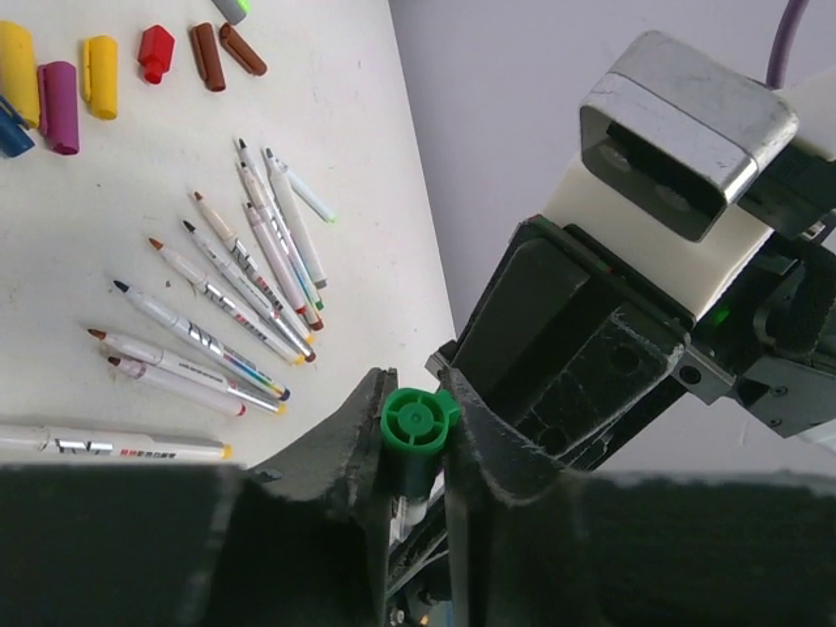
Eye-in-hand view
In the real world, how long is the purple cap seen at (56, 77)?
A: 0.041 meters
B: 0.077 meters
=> A
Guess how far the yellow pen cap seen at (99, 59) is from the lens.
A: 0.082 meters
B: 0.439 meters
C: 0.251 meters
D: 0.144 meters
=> C
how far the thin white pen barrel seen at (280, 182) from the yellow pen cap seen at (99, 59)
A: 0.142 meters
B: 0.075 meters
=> A
